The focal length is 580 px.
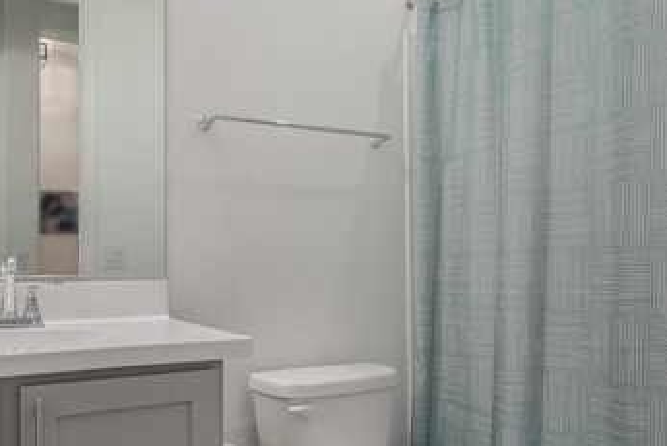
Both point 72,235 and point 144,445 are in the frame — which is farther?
point 72,235

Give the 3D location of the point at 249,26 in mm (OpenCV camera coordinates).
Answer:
(-255, -574, 1708)

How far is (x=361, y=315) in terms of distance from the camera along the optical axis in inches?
73.5

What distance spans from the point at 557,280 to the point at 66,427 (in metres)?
1.17

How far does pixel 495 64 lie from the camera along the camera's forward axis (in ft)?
5.61

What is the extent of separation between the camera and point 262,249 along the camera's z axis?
169 centimetres

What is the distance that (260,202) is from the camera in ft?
5.56

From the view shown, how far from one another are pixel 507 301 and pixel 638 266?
13.6 inches

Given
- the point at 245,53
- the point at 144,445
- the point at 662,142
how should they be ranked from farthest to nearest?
1. the point at 245,53
2. the point at 662,142
3. the point at 144,445

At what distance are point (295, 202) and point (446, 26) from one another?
0.72m

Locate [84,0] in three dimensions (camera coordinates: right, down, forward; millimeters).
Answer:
(-660, -584, 1484)

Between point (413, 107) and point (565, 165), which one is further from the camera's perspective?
point (413, 107)

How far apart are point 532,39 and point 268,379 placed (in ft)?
3.70

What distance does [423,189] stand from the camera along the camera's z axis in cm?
188

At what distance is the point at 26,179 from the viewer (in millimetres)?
1395

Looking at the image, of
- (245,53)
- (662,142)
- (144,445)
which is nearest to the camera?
(144,445)

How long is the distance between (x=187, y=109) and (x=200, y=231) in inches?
13.5

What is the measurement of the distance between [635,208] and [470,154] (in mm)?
506

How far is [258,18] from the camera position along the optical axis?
173 centimetres

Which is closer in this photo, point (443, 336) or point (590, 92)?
point (590, 92)

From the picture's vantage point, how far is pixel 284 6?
5.82 ft

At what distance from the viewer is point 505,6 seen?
66.2 inches

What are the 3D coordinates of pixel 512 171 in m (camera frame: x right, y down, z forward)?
(0.46, -0.13, 1.60)
